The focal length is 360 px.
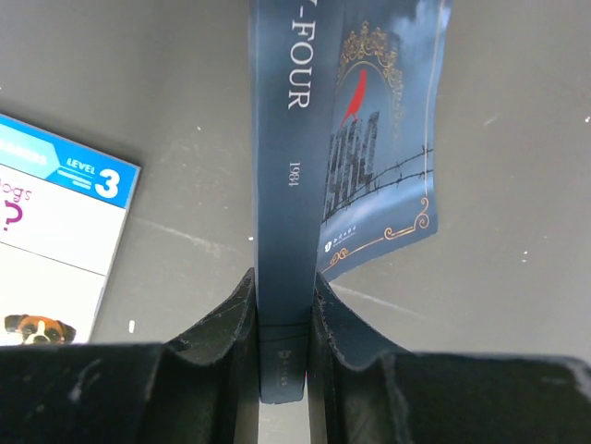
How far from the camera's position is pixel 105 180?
18.8cm

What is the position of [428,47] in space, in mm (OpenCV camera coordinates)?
(71, -95, 191)

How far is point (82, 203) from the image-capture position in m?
0.190

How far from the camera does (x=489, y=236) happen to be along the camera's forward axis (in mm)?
220

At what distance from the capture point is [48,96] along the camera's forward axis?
0.599 ft

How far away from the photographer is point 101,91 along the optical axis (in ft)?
0.605

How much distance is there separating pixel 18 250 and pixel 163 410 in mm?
212

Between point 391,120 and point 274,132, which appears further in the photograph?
point 391,120

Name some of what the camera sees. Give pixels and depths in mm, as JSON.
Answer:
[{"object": "navy book", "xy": [286, 139], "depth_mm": 73}]

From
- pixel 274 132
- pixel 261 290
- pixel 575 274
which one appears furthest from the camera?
pixel 575 274

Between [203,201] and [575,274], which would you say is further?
[575,274]

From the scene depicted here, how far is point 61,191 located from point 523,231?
0.267 metres

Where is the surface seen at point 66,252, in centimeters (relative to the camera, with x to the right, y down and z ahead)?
(-12.5, 1.5, 19.6)

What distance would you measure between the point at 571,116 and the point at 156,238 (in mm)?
248

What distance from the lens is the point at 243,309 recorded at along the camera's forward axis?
0.320ft

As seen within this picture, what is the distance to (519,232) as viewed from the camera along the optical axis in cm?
22.1

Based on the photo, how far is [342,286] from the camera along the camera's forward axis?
8.67 inches

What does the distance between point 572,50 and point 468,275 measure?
13.8cm
